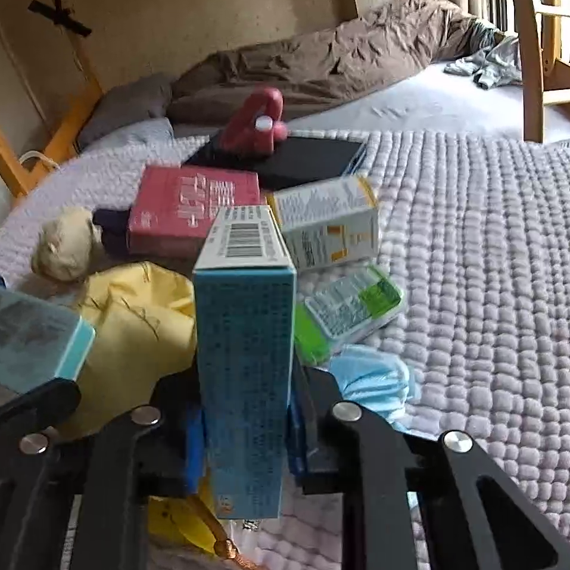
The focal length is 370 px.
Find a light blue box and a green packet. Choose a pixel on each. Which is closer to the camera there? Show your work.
Light blue box: at (245, 274), depth ~ 7.7 cm
Green packet: at (334, 318), depth ~ 17.3 cm
Comparison: 7.7 < 17.3
Closer: light blue box
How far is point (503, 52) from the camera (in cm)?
106.4
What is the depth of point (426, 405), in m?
0.14
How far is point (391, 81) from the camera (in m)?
1.29
